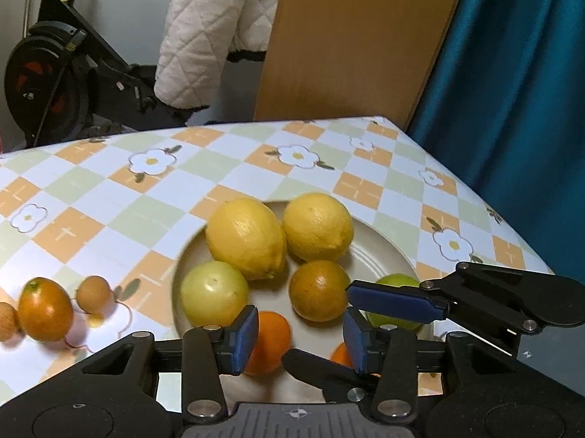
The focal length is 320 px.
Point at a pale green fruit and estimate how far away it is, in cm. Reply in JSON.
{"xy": [214, 293], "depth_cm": 18.8}
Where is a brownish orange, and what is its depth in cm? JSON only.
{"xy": [317, 291], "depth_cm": 21.0}
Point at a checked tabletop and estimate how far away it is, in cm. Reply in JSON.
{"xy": [91, 196], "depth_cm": 27.4}
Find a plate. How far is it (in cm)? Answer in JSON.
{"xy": [387, 254], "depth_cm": 27.7}
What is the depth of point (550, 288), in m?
0.132
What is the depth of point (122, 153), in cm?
33.4
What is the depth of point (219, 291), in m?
0.189
